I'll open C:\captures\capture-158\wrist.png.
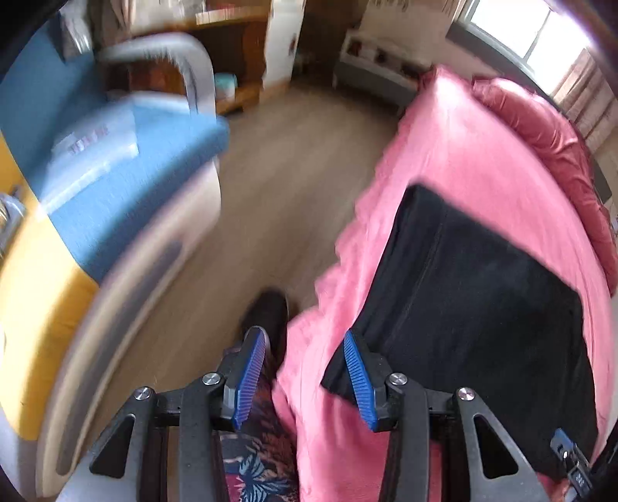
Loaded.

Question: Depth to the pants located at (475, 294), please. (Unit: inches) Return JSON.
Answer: {"result_in": 5.8}

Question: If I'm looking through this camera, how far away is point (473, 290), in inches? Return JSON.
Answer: {"result_in": 5.9}

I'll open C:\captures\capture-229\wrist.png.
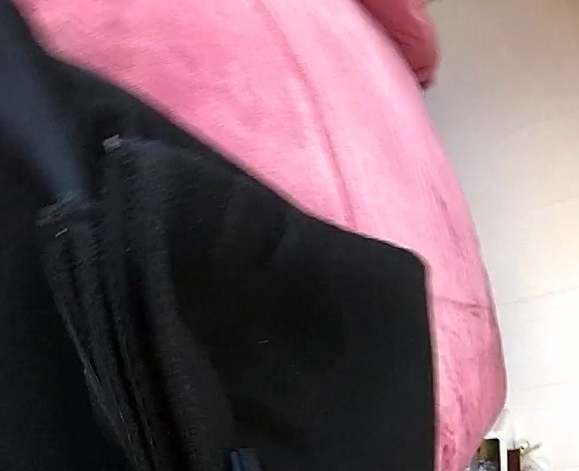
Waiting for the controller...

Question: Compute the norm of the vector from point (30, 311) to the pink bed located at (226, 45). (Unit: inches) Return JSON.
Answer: {"result_in": 9.9}

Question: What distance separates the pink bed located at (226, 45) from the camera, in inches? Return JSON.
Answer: {"result_in": 11.8}

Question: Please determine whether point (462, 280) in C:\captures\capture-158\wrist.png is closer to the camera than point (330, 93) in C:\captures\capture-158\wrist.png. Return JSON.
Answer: {"result": true}

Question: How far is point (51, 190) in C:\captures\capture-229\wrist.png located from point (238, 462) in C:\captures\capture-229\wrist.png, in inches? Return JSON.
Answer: {"result_in": 3.8}

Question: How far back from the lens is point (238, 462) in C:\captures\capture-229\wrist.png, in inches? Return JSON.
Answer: {"result_in": 4.0}

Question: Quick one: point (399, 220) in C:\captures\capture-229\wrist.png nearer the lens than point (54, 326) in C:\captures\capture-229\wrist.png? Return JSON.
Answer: {"result": false}

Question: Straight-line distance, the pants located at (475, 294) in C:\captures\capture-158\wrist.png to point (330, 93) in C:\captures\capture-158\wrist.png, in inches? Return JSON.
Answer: {"result_in": 60.9}

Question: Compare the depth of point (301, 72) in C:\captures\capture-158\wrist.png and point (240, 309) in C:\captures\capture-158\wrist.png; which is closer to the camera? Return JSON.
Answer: {"result": "point (240, 309) in C:\\captures\\capture-158\\wrist.png"}

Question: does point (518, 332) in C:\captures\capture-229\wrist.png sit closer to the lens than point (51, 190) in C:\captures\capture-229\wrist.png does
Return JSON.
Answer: {"result": false}

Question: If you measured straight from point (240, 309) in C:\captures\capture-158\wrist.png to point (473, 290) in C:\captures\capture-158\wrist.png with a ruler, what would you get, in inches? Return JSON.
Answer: {"result_in": 20.6}

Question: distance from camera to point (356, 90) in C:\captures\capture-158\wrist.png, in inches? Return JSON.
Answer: {"result_in": 48.3}

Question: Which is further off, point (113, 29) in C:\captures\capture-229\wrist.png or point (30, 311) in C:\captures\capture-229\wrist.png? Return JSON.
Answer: {"result": "point (113, 29) in C:\\captures\\capture-229\\wrist.png"}

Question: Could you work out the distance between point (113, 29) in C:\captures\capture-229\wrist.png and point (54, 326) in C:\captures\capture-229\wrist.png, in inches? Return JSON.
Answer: {"result_in": 6.6}

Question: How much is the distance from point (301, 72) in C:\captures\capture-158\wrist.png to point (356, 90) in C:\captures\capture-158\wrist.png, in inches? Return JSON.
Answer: {"result_in": 15.5}

